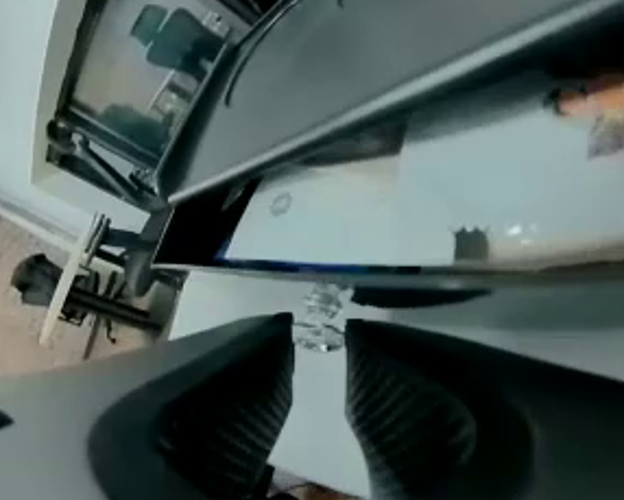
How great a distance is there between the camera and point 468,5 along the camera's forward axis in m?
0.055

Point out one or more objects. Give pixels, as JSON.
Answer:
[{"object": "packet", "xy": [324, 311]}]

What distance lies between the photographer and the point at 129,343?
8.119 feet

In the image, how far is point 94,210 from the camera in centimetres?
263.0

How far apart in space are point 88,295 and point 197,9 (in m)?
1.965

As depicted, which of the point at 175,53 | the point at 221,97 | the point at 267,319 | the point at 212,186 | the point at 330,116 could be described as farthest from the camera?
the point at 175,53

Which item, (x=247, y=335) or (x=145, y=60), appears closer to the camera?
(x=247, y=335)

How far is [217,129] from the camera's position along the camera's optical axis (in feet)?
0.542

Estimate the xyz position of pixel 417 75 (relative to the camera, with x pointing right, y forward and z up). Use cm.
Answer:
(2.3, 6.1, 3.6)

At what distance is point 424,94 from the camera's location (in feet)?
0.202

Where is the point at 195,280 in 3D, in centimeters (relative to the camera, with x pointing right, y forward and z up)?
(-10.5, 29.6, -3.0)

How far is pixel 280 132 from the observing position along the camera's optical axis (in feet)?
0.337

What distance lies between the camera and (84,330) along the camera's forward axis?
3112 mm

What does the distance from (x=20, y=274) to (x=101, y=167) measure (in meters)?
2.160

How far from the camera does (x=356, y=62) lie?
0.269ft

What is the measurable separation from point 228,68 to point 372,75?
17.5cm

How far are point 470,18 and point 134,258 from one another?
176.5 cm

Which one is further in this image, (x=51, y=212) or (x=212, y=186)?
(x=51, y=212)
